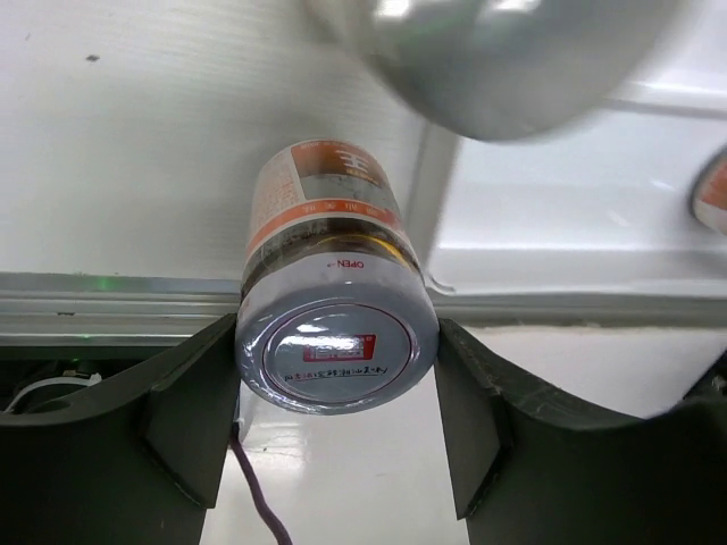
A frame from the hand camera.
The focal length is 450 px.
What depth would a depth sensor at the camera report for the red-labelled bottle @ column 335, row 329, in inches?
Answer:
It's 4.9 inches away.
How far into the scene is pixel column 337, row 95, counting from the camera, in inches?
Answer:
I'd say 8.4 inches.
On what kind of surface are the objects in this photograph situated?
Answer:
A smooth white surface.
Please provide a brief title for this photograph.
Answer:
Gripper Holding a Lidded Jar
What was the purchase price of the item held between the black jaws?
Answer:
The purchase price cannot be determined from the photograph.
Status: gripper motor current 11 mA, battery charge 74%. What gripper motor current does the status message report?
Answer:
The status message reports a gripper motor current of 11 mA.
closer one? pixel column 135, row 457 / pixel column 698, row 95
Answer:
That would be pixel column 135, row 457.
